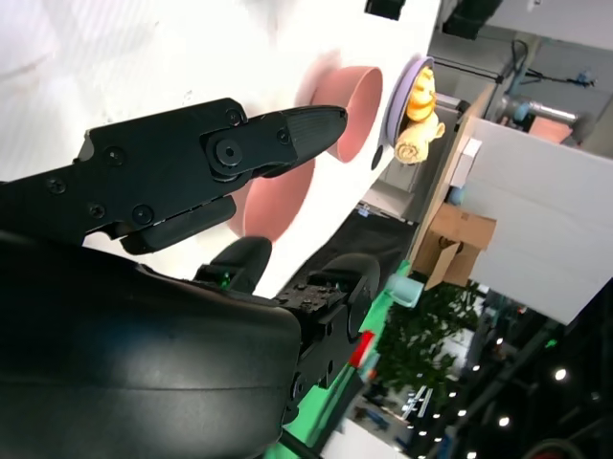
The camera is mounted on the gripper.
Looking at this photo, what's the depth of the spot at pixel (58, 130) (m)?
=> approximately 0.22 m
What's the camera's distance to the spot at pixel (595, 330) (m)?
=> approximately 3.88 m
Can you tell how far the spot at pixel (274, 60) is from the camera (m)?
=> approximately 0.36 m
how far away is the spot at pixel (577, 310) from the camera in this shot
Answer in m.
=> approximately 2.08 m
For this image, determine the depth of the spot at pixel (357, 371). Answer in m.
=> approximately 1.19 m
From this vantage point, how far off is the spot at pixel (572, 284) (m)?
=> approximately 2.00 m
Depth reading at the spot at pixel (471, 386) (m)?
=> approximately 4.95 m
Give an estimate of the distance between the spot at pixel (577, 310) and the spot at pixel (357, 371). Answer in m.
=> approximately 1.62 m
